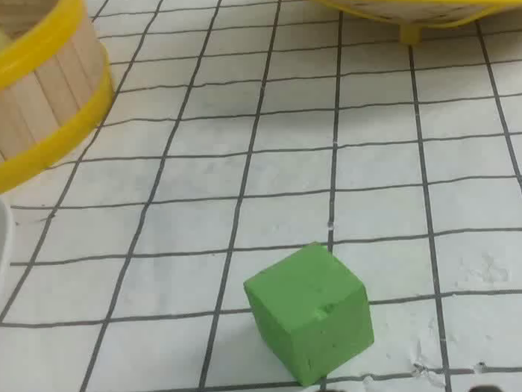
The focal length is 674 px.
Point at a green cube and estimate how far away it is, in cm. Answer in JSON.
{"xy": [311, 310], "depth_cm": 22.8}
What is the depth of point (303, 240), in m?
0.303
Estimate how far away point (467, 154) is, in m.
0.338
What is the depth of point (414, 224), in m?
0.304
